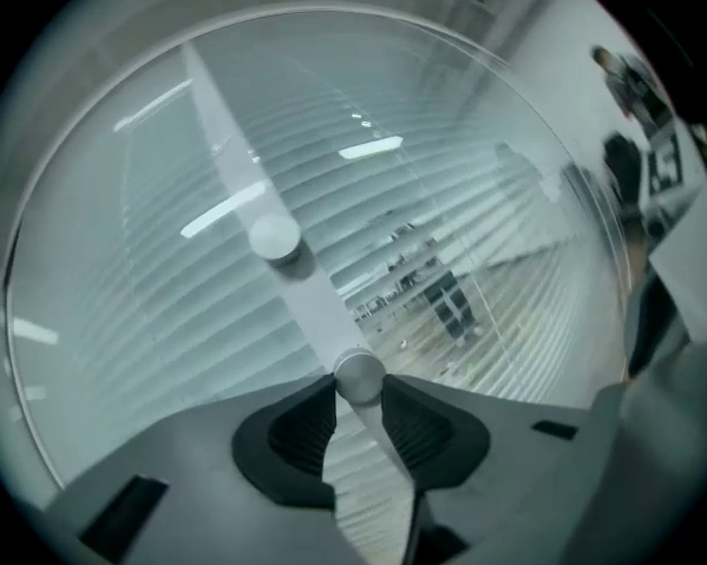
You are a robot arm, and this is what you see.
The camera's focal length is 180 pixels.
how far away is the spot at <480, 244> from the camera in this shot 19.4 cm, roughly.
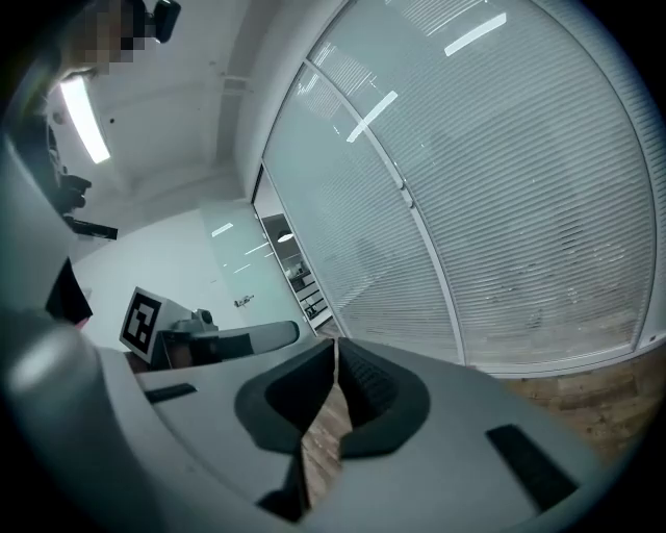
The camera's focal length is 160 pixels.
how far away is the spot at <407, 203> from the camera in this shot 68.0 cm, roughly.
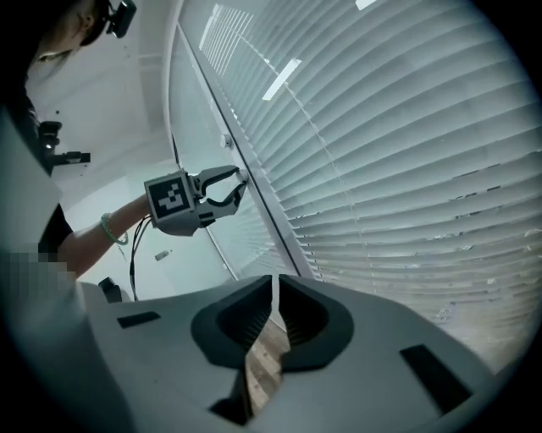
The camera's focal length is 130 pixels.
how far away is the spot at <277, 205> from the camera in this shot 29.0 cm, roughly.
